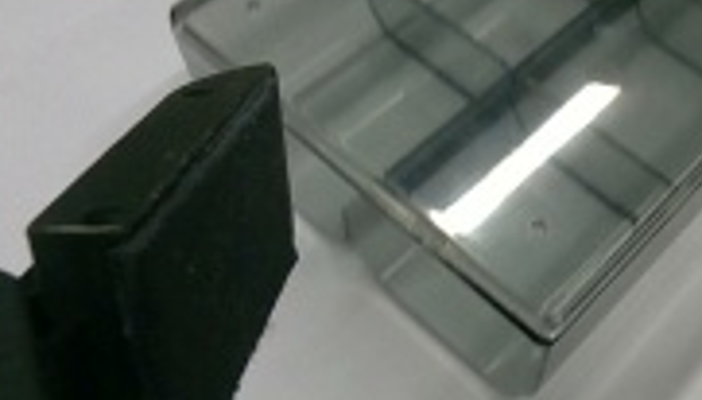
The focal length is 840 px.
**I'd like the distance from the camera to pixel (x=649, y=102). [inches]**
Maybe 9.5 in.

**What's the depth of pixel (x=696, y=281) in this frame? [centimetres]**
Looks like 21.2 cm.

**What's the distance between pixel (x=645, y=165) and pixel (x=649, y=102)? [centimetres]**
Close to 2.3 cm.

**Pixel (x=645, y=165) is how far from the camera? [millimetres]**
Looks like 231 mm.

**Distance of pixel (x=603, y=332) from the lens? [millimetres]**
Its depth is about 209 mm.

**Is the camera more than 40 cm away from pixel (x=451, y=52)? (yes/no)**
no

